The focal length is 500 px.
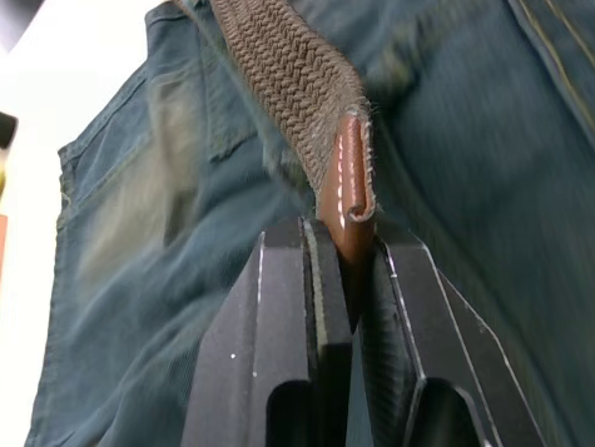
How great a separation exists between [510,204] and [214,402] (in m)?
0.117

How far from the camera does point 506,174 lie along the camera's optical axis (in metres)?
0.147

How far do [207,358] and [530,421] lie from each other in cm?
4.0

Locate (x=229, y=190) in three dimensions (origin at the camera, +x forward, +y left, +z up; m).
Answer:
(0.254, 0.035, 0.017)

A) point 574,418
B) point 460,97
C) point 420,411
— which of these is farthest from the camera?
point 460,97

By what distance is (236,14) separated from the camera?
0.217 metres

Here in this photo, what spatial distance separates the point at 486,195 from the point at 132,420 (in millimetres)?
202

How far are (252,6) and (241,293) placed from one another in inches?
6.87

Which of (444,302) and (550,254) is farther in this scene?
(550,254)

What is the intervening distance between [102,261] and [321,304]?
306mm

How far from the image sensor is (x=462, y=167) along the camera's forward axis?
15.7 cm

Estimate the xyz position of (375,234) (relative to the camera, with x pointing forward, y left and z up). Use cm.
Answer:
(7.9, -1.2, -0.2)

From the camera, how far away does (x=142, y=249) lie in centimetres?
30.1

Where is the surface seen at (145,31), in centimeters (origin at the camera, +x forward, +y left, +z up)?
(38.5, 12.0, 15.1)

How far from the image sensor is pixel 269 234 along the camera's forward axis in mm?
78

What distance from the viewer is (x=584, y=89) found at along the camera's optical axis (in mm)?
139

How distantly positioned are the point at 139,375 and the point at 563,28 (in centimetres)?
24.2

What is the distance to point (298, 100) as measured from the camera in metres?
0.166

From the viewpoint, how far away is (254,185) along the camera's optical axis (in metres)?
0.239

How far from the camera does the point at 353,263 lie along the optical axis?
0.078 m

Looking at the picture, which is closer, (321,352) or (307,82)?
(321,352)

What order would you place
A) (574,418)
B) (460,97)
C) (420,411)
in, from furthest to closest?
(460,97) > (574,418) > (420,411)
